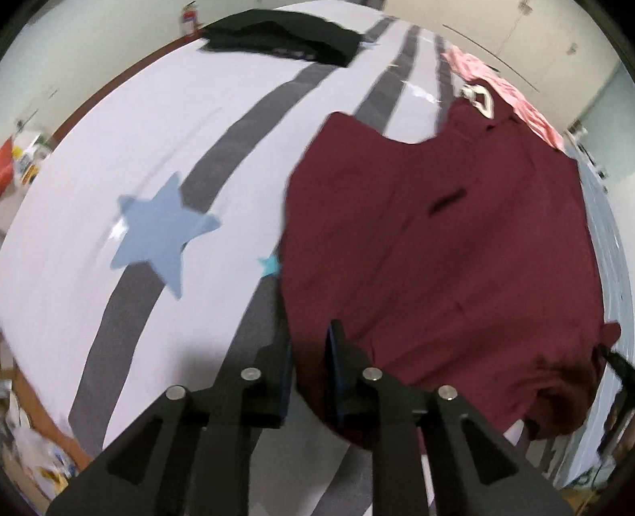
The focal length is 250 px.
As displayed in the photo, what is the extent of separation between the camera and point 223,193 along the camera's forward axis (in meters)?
0.195

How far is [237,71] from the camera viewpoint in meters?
0.276

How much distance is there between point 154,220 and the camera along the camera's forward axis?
176mm

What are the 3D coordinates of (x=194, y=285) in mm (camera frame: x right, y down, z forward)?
(-89, 20, 163)

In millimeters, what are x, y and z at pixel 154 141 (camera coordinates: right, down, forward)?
(-180, -131, 209)

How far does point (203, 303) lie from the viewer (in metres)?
0.159

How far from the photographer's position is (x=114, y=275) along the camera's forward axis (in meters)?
0.153

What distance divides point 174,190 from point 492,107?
553mm

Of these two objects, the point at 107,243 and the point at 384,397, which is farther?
the point at 107,243

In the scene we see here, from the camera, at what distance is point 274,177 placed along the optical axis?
0.684 ft

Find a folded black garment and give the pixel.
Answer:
(277, 36)

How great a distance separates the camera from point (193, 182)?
0.640ft

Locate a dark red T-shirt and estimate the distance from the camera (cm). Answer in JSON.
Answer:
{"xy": [438, 238], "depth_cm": 15.9}

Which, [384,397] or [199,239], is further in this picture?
[199,239]

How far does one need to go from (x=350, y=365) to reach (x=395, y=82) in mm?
427

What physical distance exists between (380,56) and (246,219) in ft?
1.520

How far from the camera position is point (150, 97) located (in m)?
0.239

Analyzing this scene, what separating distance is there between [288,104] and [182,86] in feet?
0.557

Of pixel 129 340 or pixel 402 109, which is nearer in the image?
pixel 129 340
